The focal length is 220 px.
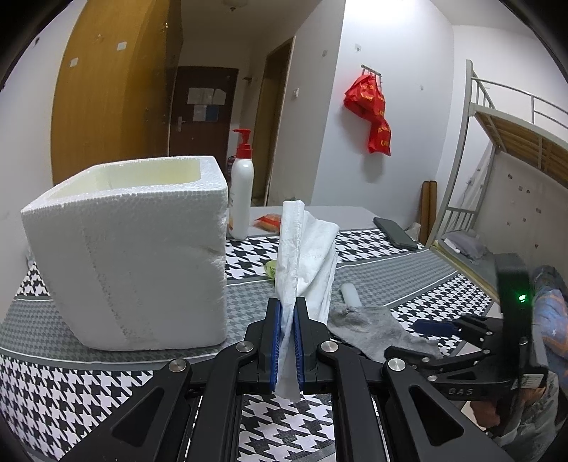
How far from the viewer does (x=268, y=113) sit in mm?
2377

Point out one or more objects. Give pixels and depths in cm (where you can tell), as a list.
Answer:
- white foam box (135, 249): 12.3 cm
- bunk bed (515, 142)
- folded white cloth (309, 249): 14.5 cm

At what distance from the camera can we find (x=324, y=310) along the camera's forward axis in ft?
0.482

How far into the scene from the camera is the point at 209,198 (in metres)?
0.129

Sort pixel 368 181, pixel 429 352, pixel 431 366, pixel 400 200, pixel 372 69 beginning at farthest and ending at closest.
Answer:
pixel 400 200, pixel 368 181, pixel 372 69, pixel 429 352, pixel 431 366

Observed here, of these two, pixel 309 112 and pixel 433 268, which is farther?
pixel 309 112

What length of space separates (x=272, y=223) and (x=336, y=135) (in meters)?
1.184

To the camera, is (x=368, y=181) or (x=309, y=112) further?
(x=368, y=181)

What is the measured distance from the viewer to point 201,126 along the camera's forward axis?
10.125 ft

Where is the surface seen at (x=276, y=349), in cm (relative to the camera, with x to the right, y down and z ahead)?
(-0.4, 4.2, 8.3)

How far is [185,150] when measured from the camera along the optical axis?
319.0 centimetres

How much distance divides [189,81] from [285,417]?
4065mm

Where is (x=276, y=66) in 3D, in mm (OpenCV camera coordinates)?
(-113, -2196, 1979)

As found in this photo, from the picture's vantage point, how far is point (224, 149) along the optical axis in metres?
3.458

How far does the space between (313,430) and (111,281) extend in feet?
0.670

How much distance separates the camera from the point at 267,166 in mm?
2665

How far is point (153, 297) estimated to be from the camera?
0.480ft

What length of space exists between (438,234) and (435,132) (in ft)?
3.870
